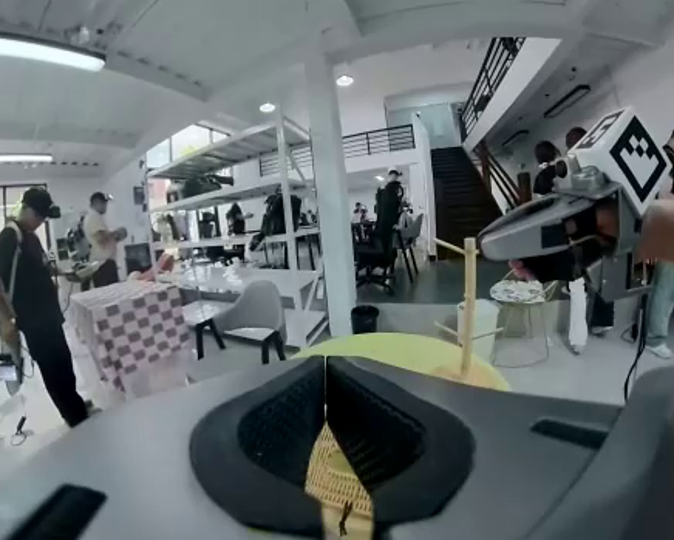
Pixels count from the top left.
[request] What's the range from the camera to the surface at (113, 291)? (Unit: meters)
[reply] ~1.325 m.
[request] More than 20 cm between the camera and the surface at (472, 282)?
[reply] Yes.
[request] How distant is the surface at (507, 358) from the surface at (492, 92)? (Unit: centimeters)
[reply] ~487.5 cm.
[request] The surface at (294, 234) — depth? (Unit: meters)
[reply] ~1.628 m.
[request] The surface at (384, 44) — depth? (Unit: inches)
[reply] ~58.9 in.
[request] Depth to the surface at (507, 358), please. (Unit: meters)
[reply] ~1.518 m.
